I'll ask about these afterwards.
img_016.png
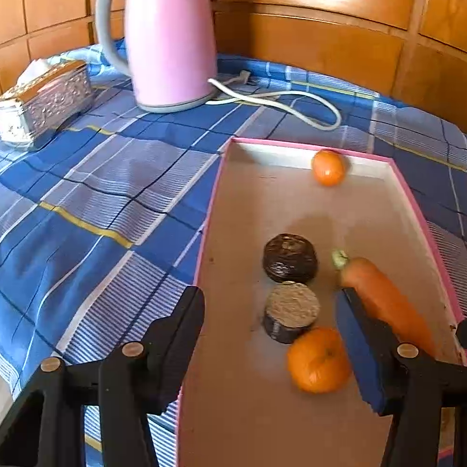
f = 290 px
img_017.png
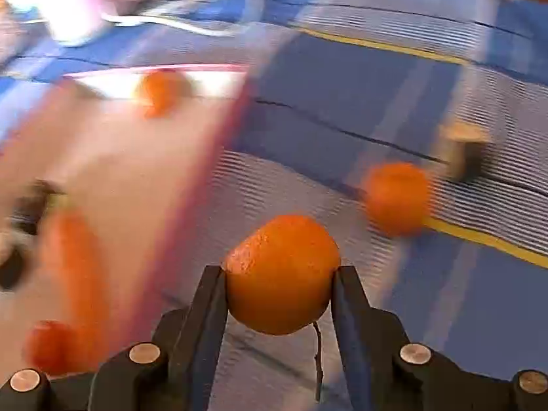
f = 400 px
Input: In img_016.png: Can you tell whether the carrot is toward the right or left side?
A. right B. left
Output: A. right
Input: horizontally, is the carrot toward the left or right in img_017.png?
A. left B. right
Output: A. left
